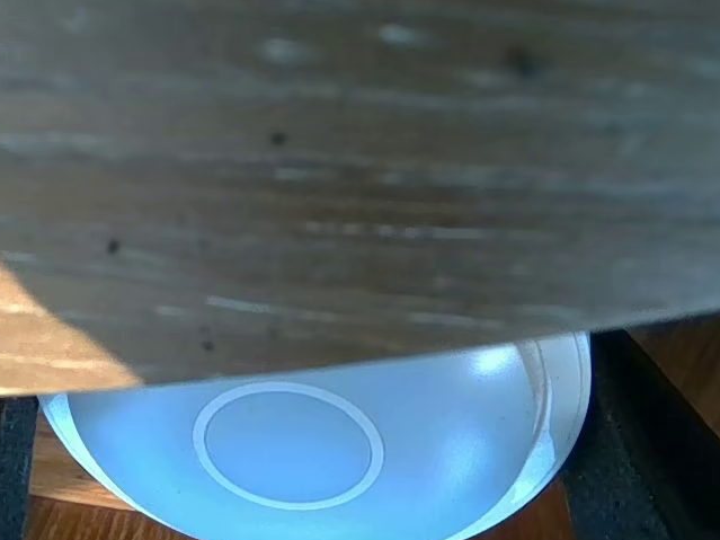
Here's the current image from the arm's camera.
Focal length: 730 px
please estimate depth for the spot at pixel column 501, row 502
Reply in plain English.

The camera is 10.3 centimeters from the spot at pixel column 501, row 502.

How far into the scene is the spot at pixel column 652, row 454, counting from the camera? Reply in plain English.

It's 8.9 centimeters away.

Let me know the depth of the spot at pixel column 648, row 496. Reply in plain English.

It's roughly 8.4 centimeters from the lens.

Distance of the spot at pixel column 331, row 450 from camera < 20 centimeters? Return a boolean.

true

